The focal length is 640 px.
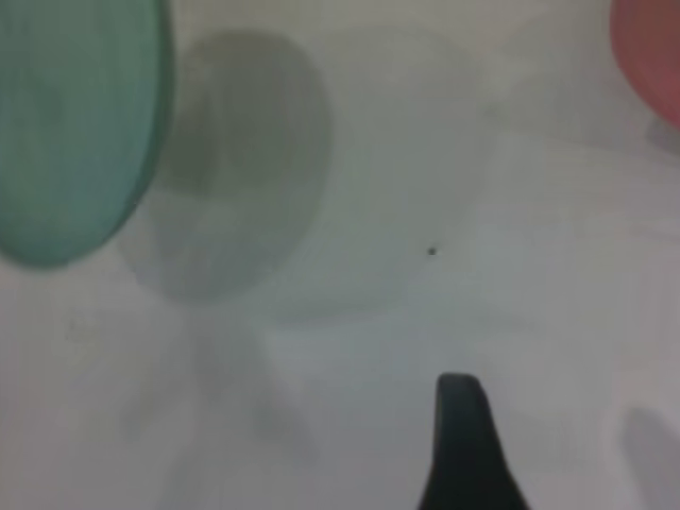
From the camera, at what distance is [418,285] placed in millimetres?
362

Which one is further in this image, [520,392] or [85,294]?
[85,294]

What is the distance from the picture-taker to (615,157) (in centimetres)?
32.8

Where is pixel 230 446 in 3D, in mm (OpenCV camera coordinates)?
(-63, 114, 395)

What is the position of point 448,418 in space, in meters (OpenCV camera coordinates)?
(0.019, 0.026, 0.106)

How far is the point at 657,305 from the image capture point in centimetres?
30.1

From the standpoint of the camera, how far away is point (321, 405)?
37.2 centimetres

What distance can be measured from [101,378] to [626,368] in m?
0.344

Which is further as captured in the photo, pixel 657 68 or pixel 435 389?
pixel 435 389

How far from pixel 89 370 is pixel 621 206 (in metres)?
0.368

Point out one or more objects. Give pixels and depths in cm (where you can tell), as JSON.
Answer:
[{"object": "green plate", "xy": [74, 128]}, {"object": "pink plate", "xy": [649, 54], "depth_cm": 27.1}]

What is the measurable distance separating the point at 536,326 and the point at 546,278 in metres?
0.025

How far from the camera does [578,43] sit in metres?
0.355

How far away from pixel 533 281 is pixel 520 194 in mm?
48

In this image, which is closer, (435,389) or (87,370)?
(435,389)

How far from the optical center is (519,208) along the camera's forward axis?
346mm

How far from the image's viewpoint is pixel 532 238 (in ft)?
1.108

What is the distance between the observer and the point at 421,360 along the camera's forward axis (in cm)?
34.9
